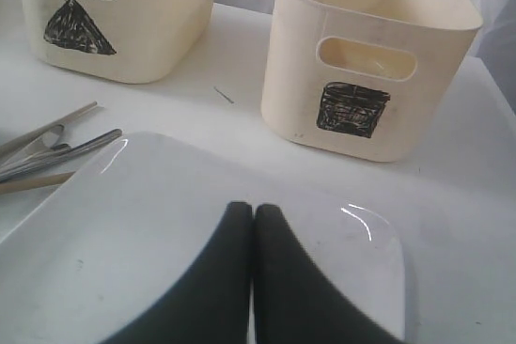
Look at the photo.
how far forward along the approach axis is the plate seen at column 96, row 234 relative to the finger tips 185 mm from the fingertips.
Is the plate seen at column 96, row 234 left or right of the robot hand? Easy: left.
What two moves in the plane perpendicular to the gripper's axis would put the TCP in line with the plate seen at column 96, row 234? You'd move 111 mm left and 129 mm down.
